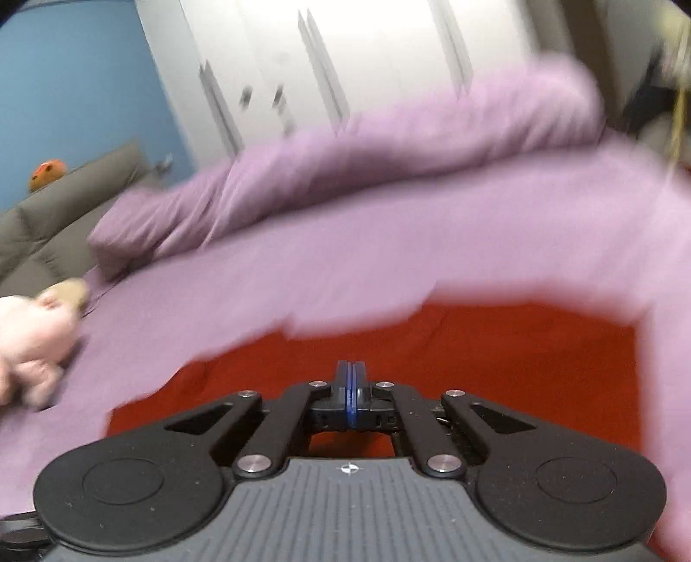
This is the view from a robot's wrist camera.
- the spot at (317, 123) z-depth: 186.9 centimetres
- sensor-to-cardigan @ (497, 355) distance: 22.5 centimetres
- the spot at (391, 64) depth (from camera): 155.8 centimetres
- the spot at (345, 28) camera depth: 147.2 centimetres
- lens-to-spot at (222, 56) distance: 167.1 centimetres
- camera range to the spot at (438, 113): 63.2 centimetres
